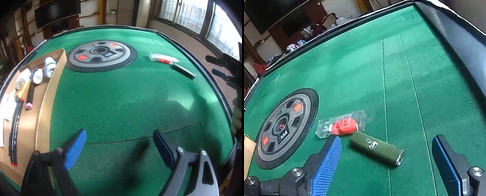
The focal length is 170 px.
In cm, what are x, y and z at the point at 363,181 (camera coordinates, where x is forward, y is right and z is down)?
(18.8, -0.4, 10.0)

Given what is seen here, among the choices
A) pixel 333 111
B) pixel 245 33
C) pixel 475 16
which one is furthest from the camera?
pixel 245 33

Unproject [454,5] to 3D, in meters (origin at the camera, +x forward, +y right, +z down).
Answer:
(1.454, 0.928, -1.002)

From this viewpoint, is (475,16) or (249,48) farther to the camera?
(249,48)

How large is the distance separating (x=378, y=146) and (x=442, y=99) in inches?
4.13

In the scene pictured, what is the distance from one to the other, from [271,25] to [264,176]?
2684mm

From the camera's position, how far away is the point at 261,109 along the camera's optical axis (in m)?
0.501

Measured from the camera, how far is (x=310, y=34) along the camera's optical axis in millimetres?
2366

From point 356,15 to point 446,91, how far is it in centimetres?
233.7

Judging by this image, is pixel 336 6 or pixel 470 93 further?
pixel 336 6

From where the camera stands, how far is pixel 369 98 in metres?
0.284

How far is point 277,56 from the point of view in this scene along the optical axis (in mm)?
2695

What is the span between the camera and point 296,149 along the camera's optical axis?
0.284m

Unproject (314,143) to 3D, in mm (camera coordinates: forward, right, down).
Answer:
(272, -85, 77)

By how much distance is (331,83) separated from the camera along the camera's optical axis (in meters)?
0.379

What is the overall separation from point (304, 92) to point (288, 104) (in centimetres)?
5.2

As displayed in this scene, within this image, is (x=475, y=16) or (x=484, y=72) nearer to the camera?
(x=484, y=72)

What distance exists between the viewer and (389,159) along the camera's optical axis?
0.182 meters

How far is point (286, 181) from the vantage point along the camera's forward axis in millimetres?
69

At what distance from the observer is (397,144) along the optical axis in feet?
0.661

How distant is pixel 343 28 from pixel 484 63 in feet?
1.760

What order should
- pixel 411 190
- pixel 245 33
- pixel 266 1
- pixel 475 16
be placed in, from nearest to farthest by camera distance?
pixel 411 190
pixel 475 16
pixel 266 1
pixel 245 33

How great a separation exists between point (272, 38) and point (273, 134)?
2.779 metres
